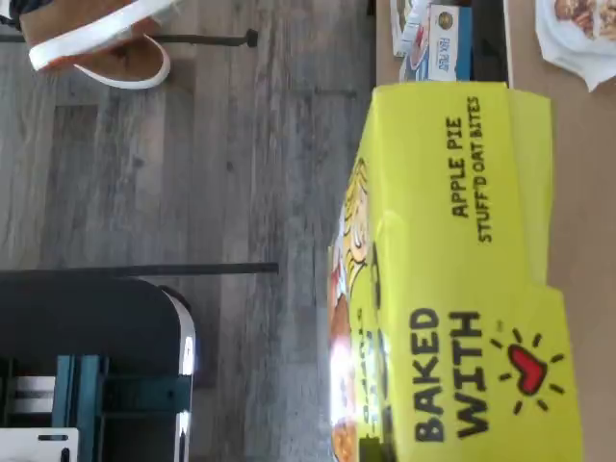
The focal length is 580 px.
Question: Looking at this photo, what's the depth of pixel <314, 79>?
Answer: 114.9 centimeters

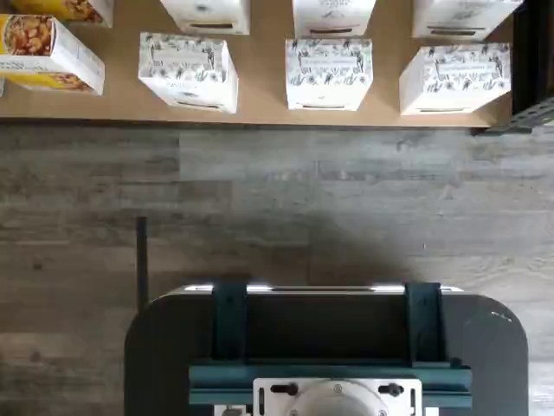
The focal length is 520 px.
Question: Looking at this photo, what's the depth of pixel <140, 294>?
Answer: 100.0 centimeters

